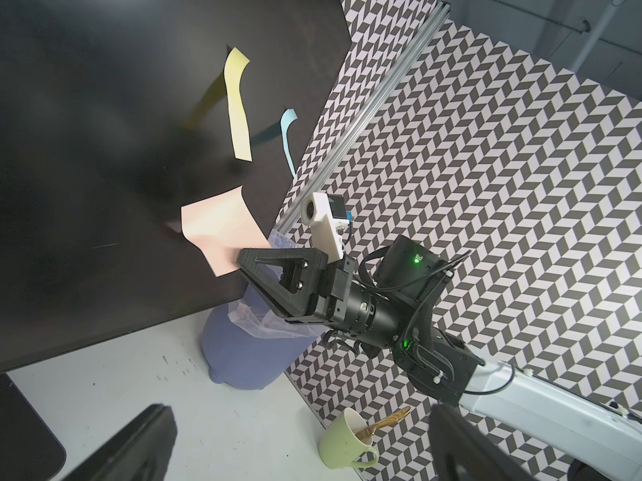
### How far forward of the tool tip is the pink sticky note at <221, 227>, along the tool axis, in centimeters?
19.4 cm.

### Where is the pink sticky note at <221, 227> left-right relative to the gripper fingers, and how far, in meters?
0.061 m to the left.

